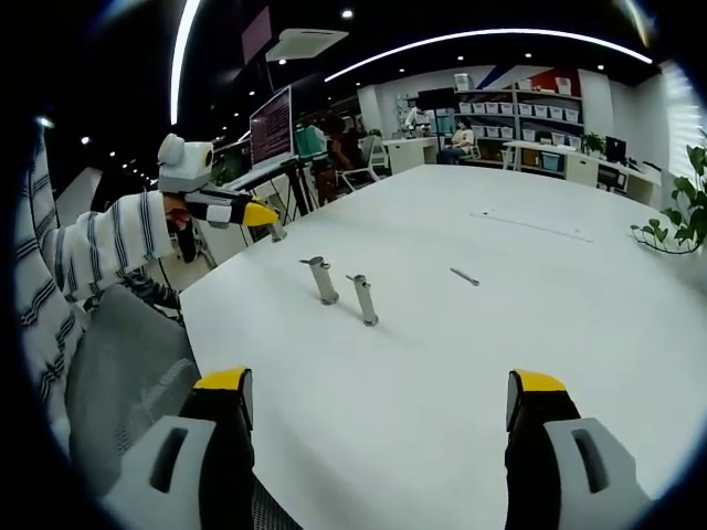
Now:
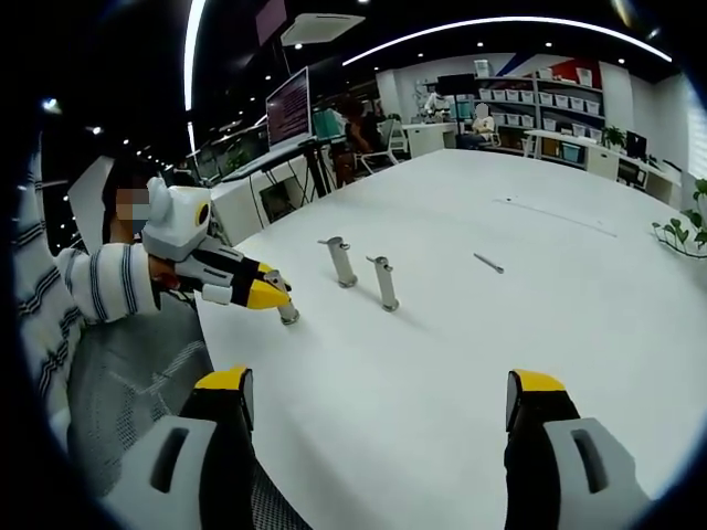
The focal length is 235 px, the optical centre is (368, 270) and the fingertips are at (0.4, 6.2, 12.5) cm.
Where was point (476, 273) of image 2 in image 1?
[453, 286]
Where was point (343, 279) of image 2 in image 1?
[325, 297]
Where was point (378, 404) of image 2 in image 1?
[362, 414]
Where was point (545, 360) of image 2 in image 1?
[533, 363]
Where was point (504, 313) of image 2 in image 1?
[481, 323]
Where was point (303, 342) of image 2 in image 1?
[287, 358]
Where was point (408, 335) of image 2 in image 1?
[389, 349]
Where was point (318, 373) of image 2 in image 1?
[303, 387]
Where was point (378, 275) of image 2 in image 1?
[357, 292]
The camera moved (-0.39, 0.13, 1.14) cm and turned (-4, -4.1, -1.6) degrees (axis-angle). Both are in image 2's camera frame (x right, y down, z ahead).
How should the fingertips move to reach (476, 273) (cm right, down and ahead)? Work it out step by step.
Match in image 1: (453, 286)
Lens distortion: small
Without the rotation = (453, 286) rotated by (4, 4.1, 1.6) degrees = (472, 272)
Parallax in x = 472 - 476 = -4 px, too small to triangulate
Depth ≈ 27.4 cm
Right of the camera ≈ 13.6 cm
Down from the camera ≈ 0.4 cm
From the fingertips = (right, down, depth) - fingertips = (13.6, 0.4, 27.4) - (0.4, 6.2, 12.5) = (13.2, -5.8, 14.9) cm
Between the fingers? no
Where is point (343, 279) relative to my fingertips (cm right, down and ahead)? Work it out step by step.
Match in image 1: (325, 297)
Lens distortion: small
Without the rotation = (325, 297) rotated by (4, 4.1, 1.6) degrees = (342, 279)
Parallax in x = 342 - 343 = -1 px, too small to triangulate
Depth ≈ 30.2 cm
Right of the camera = (x - centre x) × depth / focal length = (343 - 368) × 30.2 / 235 = -3.2 cm
Down from the camera = (y - centre y) × depth / focal length = (279 - 270) × 30.2 / 235 = 1.2 cm
From the fingertips = (right, down, depth) - fingertips = (-3.2, 1.2, 30.2) - (0.4, 6.2, 12.5) = (-3.6, -5.0, 17.7) cm
Between the fingers? no
